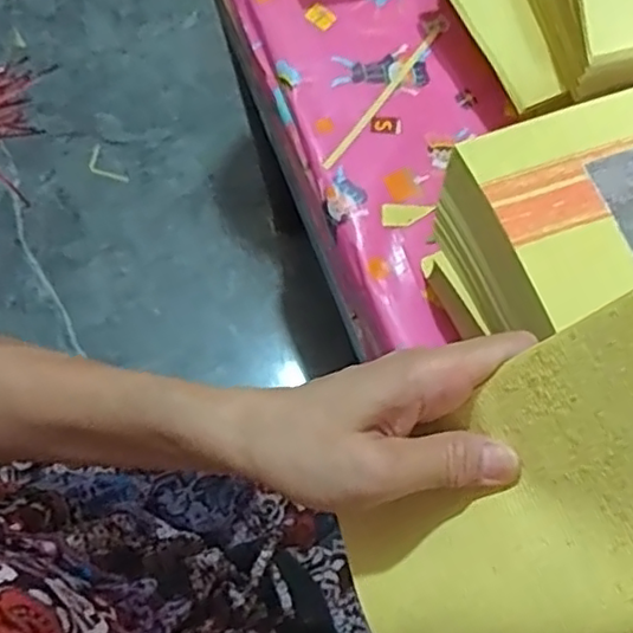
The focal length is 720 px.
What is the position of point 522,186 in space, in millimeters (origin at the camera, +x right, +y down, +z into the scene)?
(113, -71, 391)

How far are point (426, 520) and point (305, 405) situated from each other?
73 mm

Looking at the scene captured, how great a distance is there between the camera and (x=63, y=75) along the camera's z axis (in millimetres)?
1496

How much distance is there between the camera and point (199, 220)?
1.36 meters

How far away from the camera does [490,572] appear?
27.0 centimetres

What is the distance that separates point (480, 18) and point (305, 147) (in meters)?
0.16

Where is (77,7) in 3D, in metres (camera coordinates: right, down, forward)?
(-0.452, -0.592, 1.527)

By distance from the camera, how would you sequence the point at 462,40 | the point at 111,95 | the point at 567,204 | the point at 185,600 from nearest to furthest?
the point at 567,204 → the point at 185,600 → the point at 462,40 → the point at 111,95

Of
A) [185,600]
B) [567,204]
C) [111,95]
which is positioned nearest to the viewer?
[567,204]

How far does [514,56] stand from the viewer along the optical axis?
52.5 centimetres

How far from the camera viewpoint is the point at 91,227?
1348mm

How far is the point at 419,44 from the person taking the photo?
23.14 inches

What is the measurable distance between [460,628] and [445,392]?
9.5 cm

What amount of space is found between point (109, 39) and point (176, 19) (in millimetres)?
135

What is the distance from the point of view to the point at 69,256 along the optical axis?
136.0 cm

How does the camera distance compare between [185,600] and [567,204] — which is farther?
[185,600]

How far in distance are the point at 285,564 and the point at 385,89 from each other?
1.214 feet

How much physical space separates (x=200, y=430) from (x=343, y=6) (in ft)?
1.40

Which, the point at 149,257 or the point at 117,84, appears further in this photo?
the point at 117,84

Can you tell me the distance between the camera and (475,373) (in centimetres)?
26.7

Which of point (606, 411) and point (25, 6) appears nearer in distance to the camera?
point (606, 411)

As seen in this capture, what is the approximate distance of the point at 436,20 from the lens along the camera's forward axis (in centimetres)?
59.9

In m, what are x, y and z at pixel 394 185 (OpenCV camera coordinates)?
(0.061, -0.098, 0.555)
